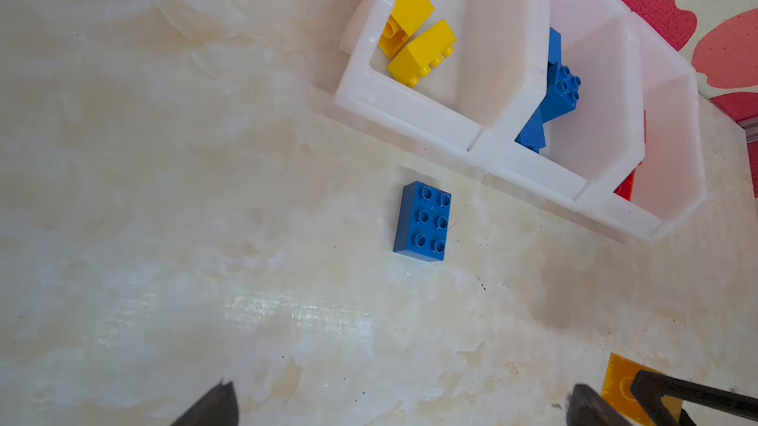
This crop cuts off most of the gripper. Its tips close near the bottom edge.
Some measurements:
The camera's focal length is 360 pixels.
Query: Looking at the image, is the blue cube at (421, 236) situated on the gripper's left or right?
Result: Right
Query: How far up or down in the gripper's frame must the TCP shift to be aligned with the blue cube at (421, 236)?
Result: Down: 0.05 m
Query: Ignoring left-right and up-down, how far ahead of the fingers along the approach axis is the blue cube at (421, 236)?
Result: 0.15 m
